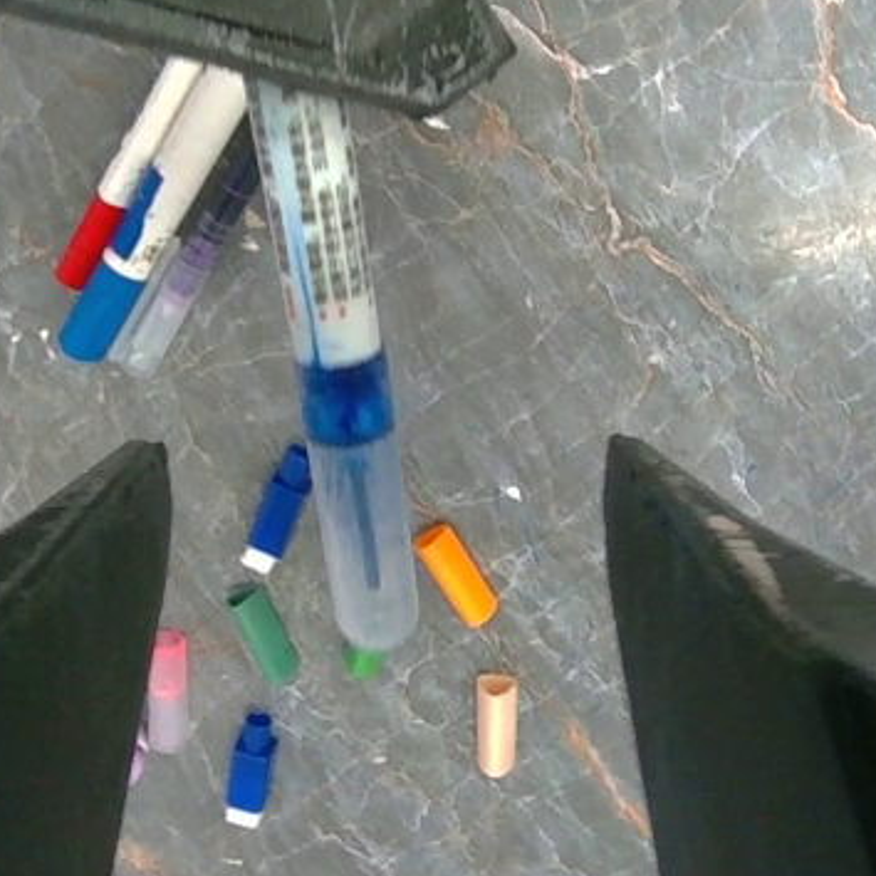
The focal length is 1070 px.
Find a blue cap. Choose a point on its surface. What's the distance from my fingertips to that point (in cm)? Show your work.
Where the fingertips would meet: pixel (383, 461), depth ≈ 14.9 cm
Blue cap: pixel (107, 300), depth ≈ 31.1 cm
Ahead = object depth - fingertip depth = 31.1 - 14.9 = 16.2 cm
Right of the fingertips ≈ -8.2 cm
Down from the fingertips ≈ -2.6 cm
Straight-line distance = sqrt(ahead^2 + right^2 + down^2) = sqrt(16.2^2 + (-8.2)^2 + (-2.6)^2) = 18.3 cm
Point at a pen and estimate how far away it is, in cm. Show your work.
Location: (298, 120)
Edge pixels: (299, 370), (384, 356)
Size in the image = sqrt((384 - 299)^2 + (370 - 356)^2) = 86 px
Actual size ≈ 1.0 cm
Depth = focal length * actual size / size in the image = 1070 * 1.0 / 86 = 12.4 cm
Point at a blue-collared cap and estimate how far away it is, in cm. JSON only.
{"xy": [253, 743], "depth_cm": 34.8}
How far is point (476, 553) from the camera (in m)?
0.326
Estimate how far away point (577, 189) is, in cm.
29.3
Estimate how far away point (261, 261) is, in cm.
31.3
